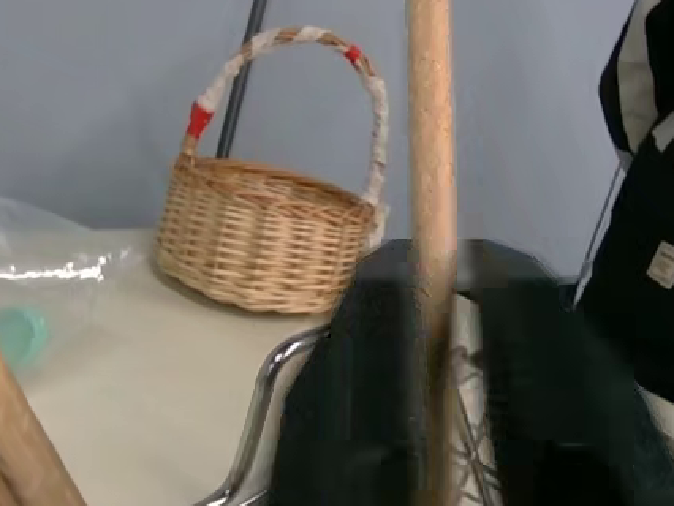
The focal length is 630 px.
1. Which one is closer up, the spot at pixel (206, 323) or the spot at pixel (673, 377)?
The spot at pixel (206, 323)
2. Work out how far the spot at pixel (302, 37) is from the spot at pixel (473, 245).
0.519 metres
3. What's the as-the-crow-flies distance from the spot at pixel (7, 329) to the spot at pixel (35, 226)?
0.065 metres
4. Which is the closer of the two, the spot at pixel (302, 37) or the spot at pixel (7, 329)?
The spot at pixel (7, 329)
